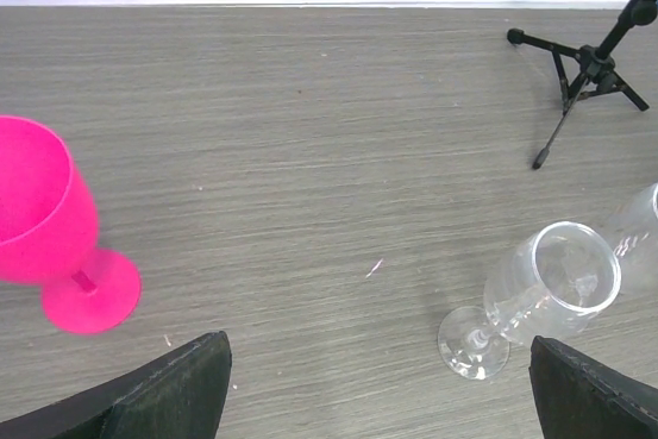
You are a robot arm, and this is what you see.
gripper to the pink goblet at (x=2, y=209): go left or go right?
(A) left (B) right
A

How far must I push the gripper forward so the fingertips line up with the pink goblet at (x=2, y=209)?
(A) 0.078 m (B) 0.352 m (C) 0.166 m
C

